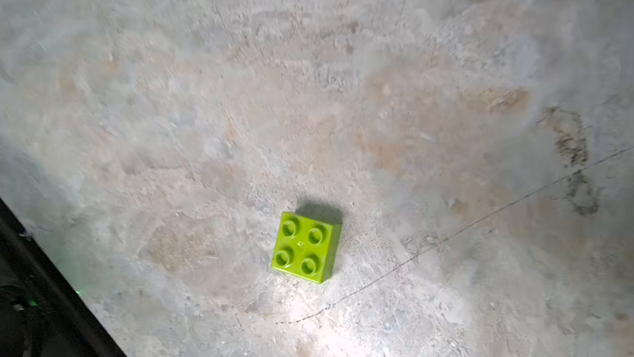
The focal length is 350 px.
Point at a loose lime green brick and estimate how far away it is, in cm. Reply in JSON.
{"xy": [307, 246], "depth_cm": 19.8}
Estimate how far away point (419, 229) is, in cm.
20.1
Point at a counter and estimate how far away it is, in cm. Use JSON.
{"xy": [376, 47], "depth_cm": 21.1}
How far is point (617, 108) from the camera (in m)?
0.181
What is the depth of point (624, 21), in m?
0.182
